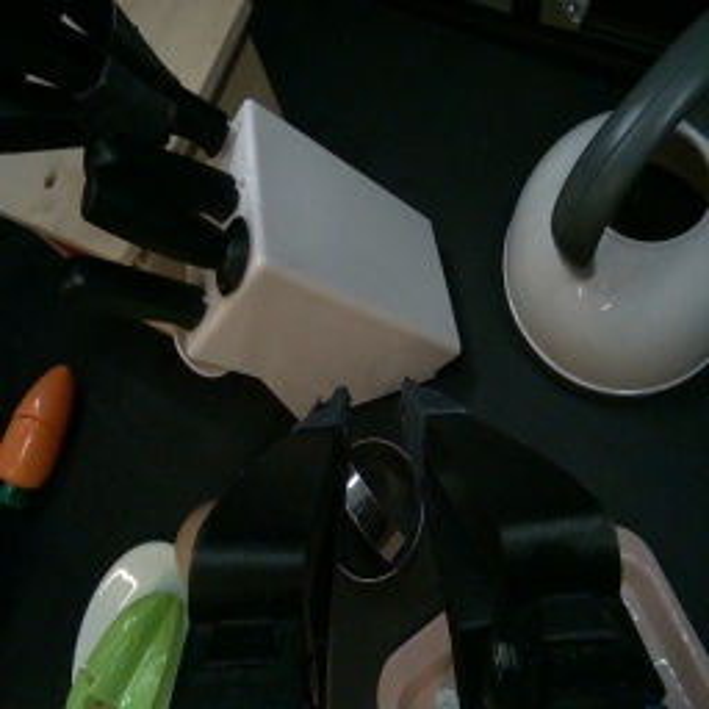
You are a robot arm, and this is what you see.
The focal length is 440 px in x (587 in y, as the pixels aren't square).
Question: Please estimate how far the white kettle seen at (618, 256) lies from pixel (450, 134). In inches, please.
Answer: 6.3 in

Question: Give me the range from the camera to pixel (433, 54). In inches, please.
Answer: 14.3 in

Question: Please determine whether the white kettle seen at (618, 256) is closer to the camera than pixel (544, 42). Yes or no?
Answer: Yes

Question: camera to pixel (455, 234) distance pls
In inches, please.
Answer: 11.8 in

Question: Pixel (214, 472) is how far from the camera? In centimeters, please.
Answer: 30.3 cm

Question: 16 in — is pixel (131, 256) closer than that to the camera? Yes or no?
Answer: Yes

